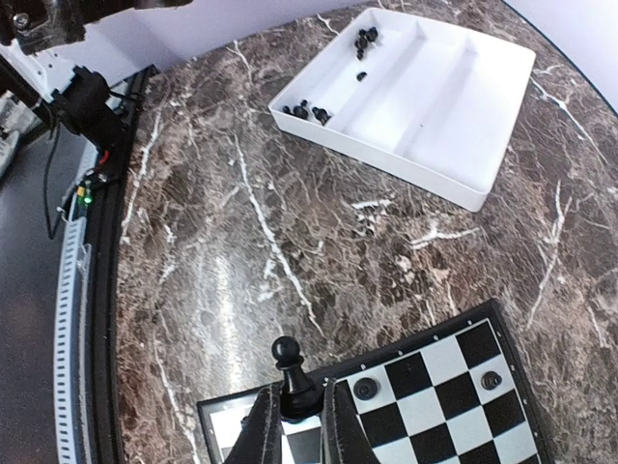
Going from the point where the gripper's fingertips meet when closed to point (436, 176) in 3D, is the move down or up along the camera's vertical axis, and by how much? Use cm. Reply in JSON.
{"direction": "up", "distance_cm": 10.4}

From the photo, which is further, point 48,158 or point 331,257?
point 48,158

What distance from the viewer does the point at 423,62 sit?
398 millimetres

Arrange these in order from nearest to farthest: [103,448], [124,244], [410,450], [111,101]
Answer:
[410,450] → [103,448] → [124,244] → [111,101]

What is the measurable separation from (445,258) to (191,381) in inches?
10.68

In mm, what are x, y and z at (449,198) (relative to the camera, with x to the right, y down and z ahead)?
(147, -33, 303)

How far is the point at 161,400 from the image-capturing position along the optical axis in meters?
0.291

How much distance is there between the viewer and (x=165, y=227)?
0.384 m

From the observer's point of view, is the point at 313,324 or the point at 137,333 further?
the point at 137,333

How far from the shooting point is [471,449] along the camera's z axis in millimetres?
196

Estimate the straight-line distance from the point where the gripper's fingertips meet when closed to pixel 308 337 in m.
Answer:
0.199

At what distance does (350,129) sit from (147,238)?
0.923 feet

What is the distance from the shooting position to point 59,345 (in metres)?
0.349

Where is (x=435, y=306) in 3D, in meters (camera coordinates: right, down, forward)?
(0.120, 0.065, 0.270)

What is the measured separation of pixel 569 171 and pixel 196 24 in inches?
26.13

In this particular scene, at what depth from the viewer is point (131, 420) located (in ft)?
0.945

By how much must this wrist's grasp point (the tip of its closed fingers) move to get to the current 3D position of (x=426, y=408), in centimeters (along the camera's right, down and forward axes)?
(9.9, 8.5, 12.8)

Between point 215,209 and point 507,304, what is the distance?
0.321 m

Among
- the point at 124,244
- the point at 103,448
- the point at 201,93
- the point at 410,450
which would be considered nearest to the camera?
the point at 410,450

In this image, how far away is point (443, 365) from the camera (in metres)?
0.233

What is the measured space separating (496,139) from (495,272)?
0.516 ft

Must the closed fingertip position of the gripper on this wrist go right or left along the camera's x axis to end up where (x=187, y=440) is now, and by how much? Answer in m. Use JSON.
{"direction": "left", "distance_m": 0.110}

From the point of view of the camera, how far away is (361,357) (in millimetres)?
254

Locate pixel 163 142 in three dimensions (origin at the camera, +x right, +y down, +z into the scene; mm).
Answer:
(-205, -135, 459)

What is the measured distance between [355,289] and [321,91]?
267mm

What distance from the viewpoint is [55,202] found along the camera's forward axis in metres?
0.481

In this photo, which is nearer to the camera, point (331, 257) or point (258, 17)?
point (331, 257)
